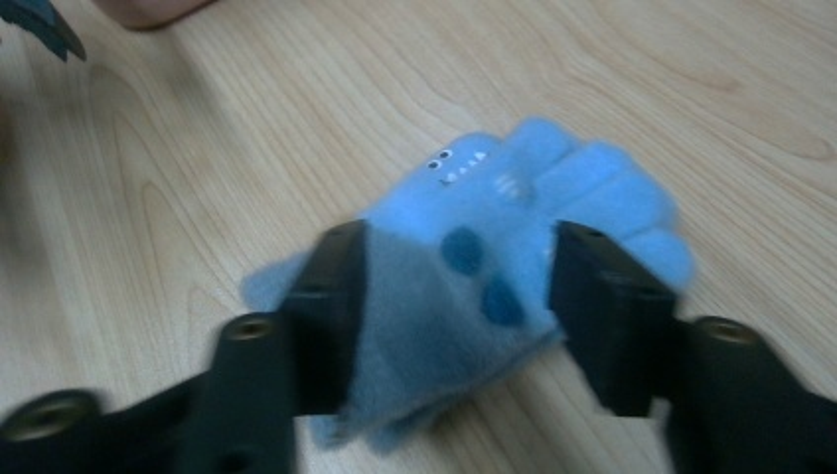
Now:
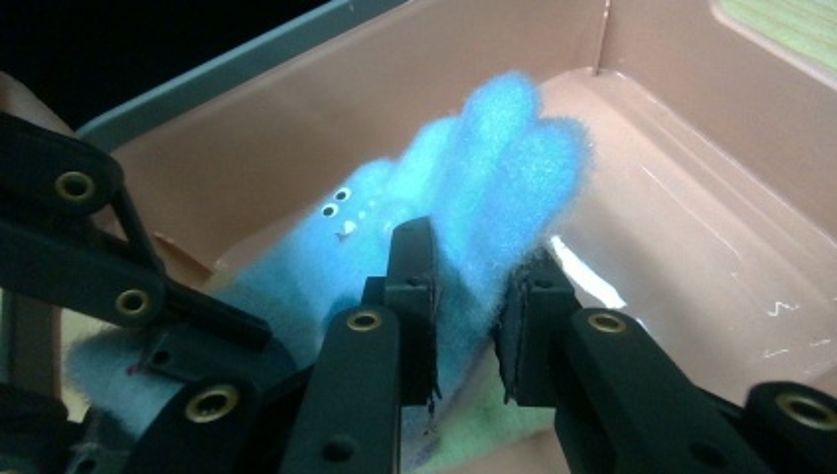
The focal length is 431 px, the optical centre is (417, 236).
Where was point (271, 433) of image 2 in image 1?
on the gripper
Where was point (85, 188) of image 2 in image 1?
moved
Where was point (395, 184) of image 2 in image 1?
moved
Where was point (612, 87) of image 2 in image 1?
out of view
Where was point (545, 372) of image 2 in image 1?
on the gripper
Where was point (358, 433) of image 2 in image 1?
on the gripper
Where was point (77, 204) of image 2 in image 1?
moved
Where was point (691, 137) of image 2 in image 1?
out of view
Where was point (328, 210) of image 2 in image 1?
moved
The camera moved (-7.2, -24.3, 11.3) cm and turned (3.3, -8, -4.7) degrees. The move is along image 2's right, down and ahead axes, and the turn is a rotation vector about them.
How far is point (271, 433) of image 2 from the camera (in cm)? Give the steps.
Match in image 1: it moves with the camera, so can't triangulate
Depth by eye ≈ 5.9 cm
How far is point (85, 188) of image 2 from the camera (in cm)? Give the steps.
Match in image 1: it moved, so can't triangulate
Depth by eye ≈ 7.2 cm
